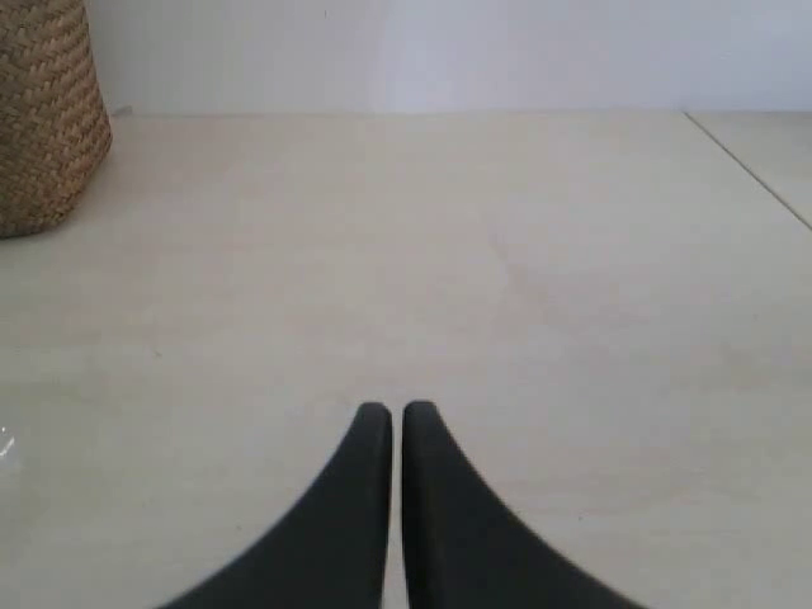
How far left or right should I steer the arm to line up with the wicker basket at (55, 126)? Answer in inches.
9.5 inches to the left.
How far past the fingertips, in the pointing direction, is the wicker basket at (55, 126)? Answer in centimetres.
35.6 centimetres.
